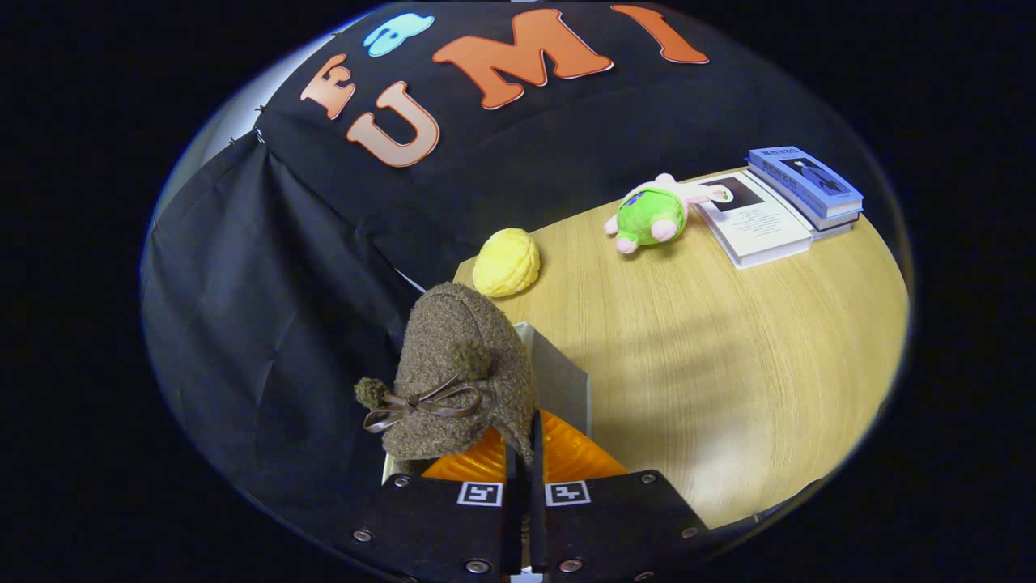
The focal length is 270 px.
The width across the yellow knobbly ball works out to 142 mm.
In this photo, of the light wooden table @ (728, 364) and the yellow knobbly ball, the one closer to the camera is the light wooden table.
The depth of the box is 273 mm.
